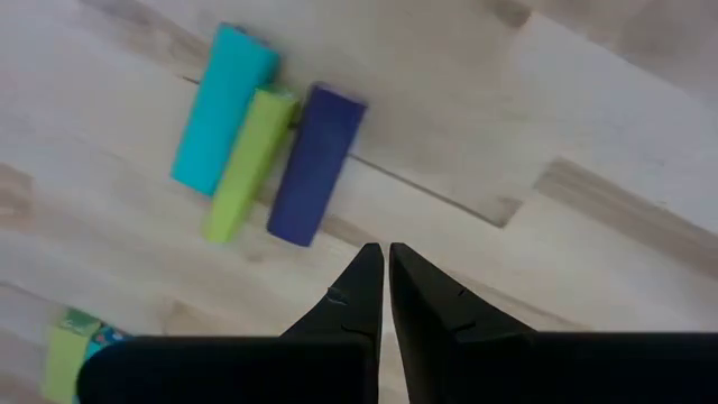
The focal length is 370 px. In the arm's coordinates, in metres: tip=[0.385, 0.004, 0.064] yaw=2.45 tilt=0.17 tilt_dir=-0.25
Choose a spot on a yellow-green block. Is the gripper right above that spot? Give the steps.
Yellow-green block: at (263, 130)
Where the gripper would land: (403, 173)
Error right in the image ≈ -0.058 m
Error up in the image ≈ 0.025 m
Image right, in the arm's axes = (cos(yaw), sin(yaw)) = (cos(2.45), sin(2.45)) = (-0.770, 0.638)
Image up, in the arm's axes = (-sin(yaw), cos(yaw)) = (-0.638, -0.770)
Move = error right × image right + error up × image up = -0.058 × (-0.770, 0.638) + 0.025 × (-0.638, -0.770) = (0.029, -0.056) m
Goal = tip + move = (0.385, 0.004) + (0.029, -0.056) = (0.414, -0.052) m
Distance to move = √(0.029² + (-0.056)²) = 0.063 m
Lined up (within 0.02 m)? 0.063 ≥ 0.02, so no
